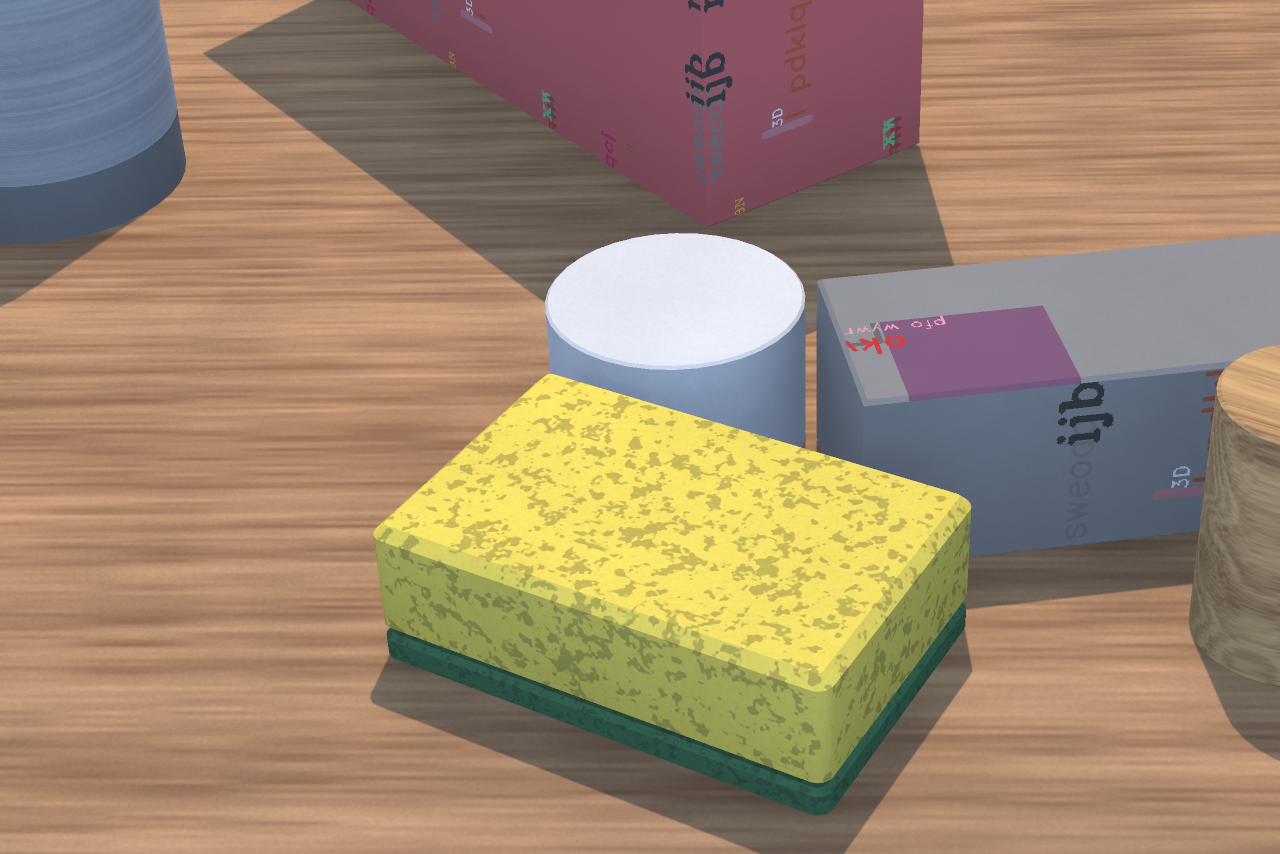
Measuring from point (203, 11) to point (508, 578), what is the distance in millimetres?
312

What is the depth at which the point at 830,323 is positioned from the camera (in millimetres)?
424

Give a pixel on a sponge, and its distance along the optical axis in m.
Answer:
[679, 587], 0.371 m

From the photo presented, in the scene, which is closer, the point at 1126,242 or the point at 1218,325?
the point at 1218,325

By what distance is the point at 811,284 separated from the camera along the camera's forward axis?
50.3 centimetres

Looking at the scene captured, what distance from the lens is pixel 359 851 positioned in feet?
1.199

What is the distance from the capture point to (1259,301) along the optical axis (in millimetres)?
420

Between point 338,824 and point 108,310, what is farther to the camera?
point 108,310

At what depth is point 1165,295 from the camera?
423mm

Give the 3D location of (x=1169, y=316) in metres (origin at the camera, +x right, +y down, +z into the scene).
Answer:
(0.096, -0.020, 0.417)

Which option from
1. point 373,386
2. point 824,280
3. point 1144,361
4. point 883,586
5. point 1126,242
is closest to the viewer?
point 883,586

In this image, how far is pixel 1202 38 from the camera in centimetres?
59.7

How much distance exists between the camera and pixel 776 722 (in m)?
0.360

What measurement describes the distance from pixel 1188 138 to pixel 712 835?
0.259 m

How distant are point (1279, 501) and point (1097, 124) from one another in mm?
210

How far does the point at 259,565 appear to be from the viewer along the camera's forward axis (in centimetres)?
42.8

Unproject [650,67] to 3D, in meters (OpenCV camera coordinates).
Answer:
(0.002, -0.081, 0.519)

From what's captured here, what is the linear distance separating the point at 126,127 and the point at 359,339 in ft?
0.279
